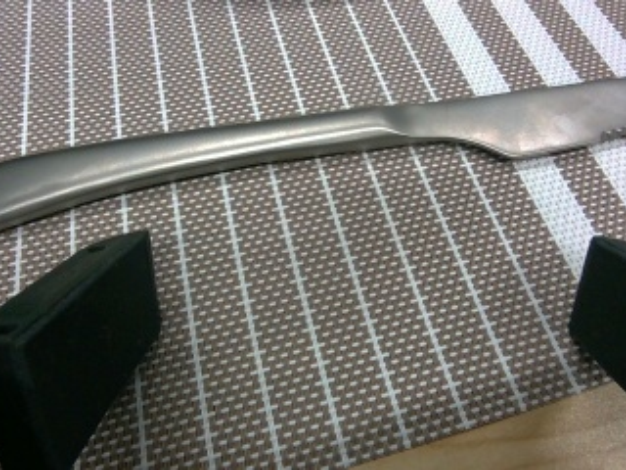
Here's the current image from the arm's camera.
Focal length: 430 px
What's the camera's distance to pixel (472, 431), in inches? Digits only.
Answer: 3.4
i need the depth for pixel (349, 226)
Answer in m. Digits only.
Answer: 0.106
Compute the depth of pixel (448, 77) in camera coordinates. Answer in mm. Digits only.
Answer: 126
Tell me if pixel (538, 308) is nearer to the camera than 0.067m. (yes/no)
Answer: No
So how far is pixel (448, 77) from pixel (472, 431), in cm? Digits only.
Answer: 9.7
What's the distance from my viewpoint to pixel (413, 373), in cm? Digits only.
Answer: 9.1
